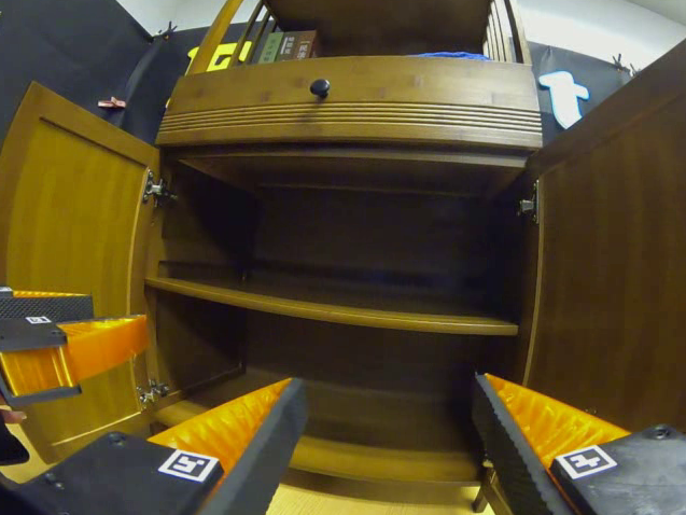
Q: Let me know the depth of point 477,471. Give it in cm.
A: 43.5
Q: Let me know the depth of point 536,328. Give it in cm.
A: 33.4
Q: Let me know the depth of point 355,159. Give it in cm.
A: 43.6
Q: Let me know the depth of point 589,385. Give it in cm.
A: 21.0
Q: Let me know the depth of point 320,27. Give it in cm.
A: 75.2
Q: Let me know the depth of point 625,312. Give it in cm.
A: 17.9
